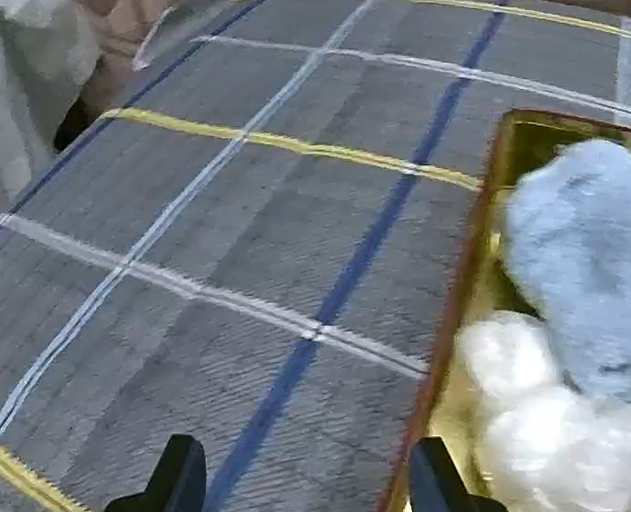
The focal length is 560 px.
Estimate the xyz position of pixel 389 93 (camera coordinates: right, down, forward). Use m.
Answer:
(0.045, -0.101, 0.332)

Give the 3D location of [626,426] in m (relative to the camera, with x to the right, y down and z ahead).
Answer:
(0.089, 0.046, 0.135)

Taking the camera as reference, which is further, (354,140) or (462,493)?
(354,140)

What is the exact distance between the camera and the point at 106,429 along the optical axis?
198mm

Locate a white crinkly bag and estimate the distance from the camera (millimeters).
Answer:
(551, 454), 137 millimeters

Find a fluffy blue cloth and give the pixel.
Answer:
[615,272]

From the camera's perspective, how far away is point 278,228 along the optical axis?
263 mm

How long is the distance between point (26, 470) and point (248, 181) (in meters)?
0.18

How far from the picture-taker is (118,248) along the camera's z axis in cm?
26.7

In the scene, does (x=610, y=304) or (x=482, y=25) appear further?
(x=482, y=25)

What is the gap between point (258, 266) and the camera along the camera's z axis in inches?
9.74

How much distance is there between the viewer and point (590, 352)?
0.14m

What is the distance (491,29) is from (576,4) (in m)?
0.09

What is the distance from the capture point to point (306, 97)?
0.34m

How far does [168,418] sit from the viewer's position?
0.651ft

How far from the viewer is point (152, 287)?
24.6cm

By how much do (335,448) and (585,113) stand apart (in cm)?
24.8

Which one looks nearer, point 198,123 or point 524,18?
point 198,123

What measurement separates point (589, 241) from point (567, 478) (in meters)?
0.09
